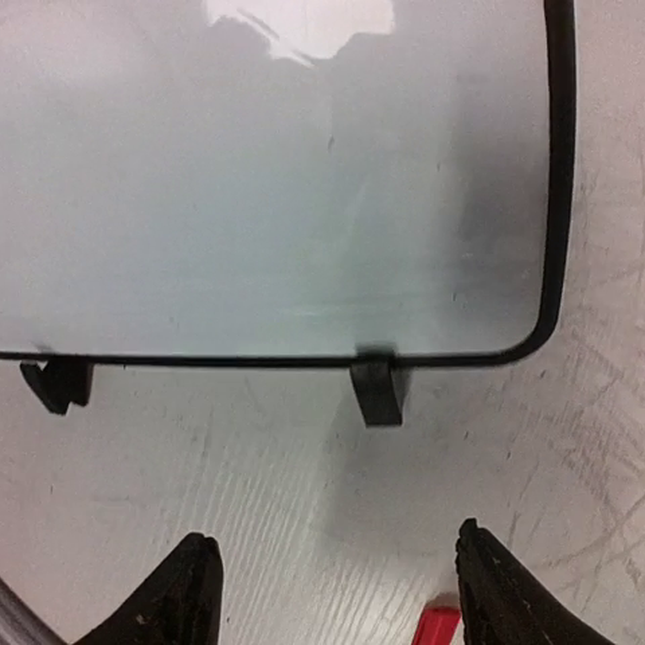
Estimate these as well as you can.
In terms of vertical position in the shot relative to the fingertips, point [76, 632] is further down.
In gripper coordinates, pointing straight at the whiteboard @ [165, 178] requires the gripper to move up.
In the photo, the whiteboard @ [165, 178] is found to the left of the gripper.
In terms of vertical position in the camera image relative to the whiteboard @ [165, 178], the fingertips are further down.
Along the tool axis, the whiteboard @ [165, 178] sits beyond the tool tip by 6.2 cm.
